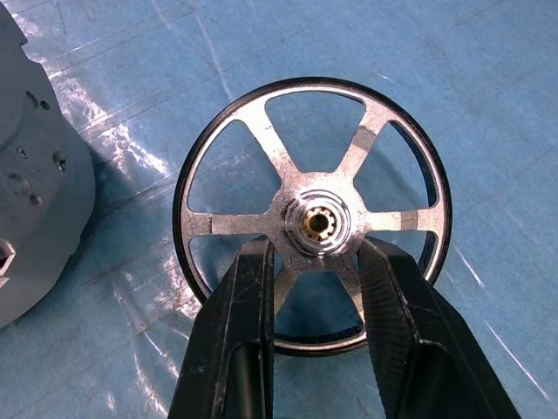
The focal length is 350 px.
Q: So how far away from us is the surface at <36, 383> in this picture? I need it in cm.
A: 11.1
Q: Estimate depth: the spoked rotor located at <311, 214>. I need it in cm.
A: 9.8
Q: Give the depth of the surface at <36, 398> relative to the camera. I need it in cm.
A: 11.0
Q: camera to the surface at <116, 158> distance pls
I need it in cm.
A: 14.0
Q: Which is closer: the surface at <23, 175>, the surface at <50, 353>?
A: surface at <23, 175>
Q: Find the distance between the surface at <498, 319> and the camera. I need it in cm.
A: 12.6
